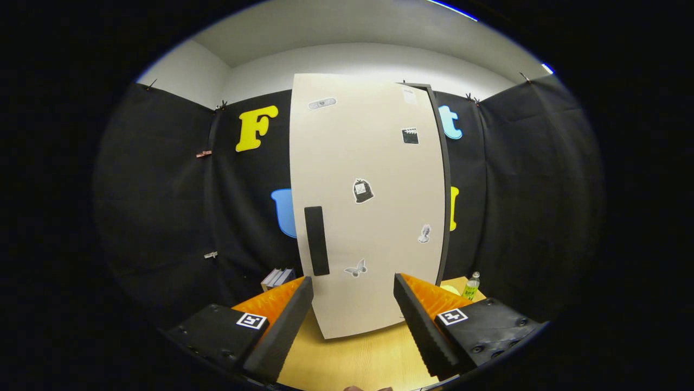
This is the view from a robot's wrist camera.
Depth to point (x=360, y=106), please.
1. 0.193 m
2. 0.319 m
2. 0.319 m
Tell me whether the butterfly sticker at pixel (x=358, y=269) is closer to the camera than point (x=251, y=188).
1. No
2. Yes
2. Yes
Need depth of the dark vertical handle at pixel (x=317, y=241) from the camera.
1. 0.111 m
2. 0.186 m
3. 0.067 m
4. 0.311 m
4. 0.311 m
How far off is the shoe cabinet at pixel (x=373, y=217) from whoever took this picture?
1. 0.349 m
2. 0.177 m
1. 0.349 m
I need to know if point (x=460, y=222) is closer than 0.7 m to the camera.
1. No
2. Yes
1. No
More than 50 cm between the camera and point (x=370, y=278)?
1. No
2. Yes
1. No
